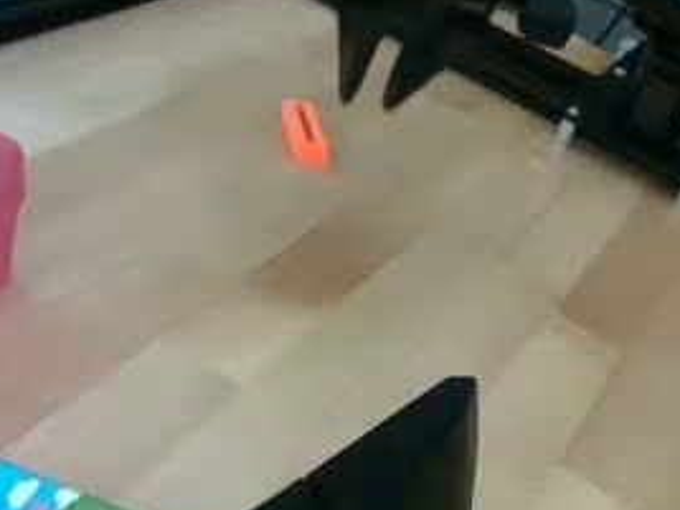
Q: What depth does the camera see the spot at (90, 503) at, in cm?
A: around 31.2 cm
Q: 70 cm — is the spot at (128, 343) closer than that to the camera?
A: yes
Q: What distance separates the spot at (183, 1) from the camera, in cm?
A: around 68.0 cm
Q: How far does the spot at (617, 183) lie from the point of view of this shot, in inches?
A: around 23.5 in
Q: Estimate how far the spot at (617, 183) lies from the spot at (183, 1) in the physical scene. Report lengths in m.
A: around 0.363 m
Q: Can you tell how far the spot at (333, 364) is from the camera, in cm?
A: around 41.8 cm
